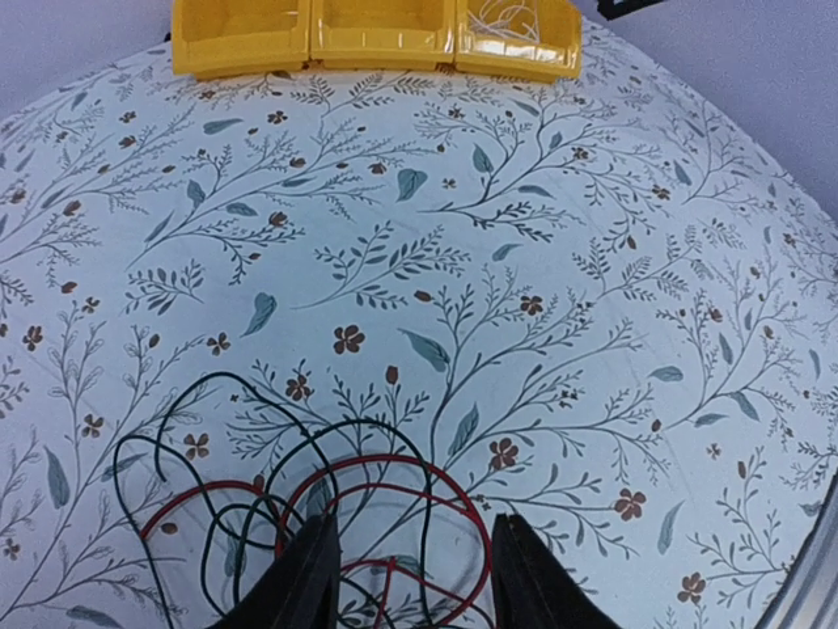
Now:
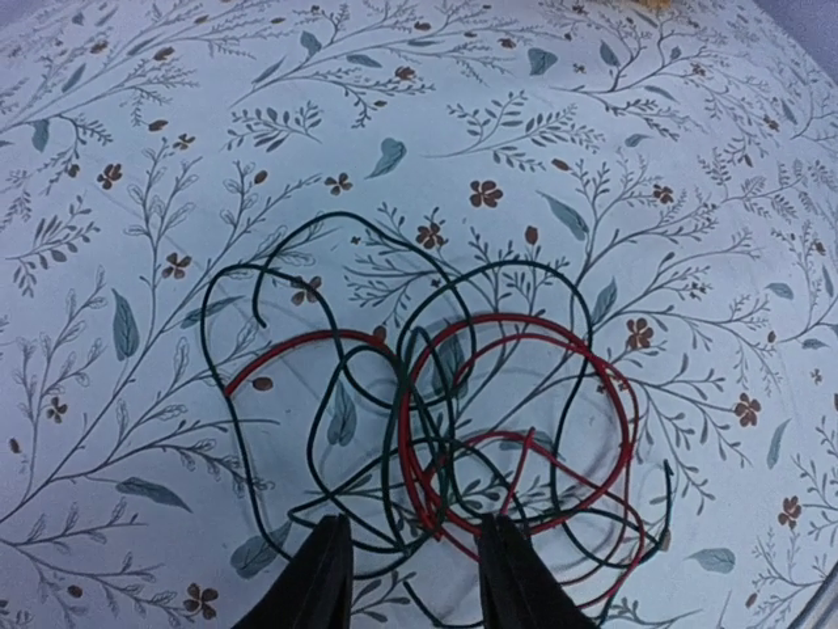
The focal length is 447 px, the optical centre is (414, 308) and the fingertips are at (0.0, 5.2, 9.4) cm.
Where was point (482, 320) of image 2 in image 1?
[347, 463]
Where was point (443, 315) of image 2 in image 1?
[311, 461]
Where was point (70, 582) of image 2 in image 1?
out of view
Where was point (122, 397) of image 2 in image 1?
[62, 539]
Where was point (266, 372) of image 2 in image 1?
[171, 519]
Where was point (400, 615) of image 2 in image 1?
out of view
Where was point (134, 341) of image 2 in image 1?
[65, 492]
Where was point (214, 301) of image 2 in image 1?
[124, 458]
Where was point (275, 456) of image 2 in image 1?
[186, 587]
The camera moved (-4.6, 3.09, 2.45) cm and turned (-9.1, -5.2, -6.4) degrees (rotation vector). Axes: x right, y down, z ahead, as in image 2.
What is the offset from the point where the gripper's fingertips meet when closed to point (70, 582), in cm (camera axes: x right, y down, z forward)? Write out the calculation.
Same point in image 1: out of view, so can't triangulate
Depth ≈ 12.4 cm
Right of the camera ≈ -14.5 cm
Down from the camera ≈ 11.5 cm
From the fingertips = (right, down, depth) − fingertips = (-14.5, 11.5, 12.4) − (0.0, 5.2, 9.4) = (-14.5, 6.3, 3.0) cm
Would closing now pinch that exact spot? no
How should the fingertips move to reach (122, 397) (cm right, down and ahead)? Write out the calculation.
Same point in image 1: (62, 539)
Lens distortion: too large to triangulate
Depth ≈ 15.6 cm
Right of the camera ≈ -12.2 cm
Down from the camera ≈ 3.7 cm
From the fingertips = (right, down, depth) − fingertips = (-12.2, 3.7, 15.6) − (0.0, 5.2, 9.4) = (-12.2, -1.5, 6.2) cm
Would closing now pinch that exact spot? no
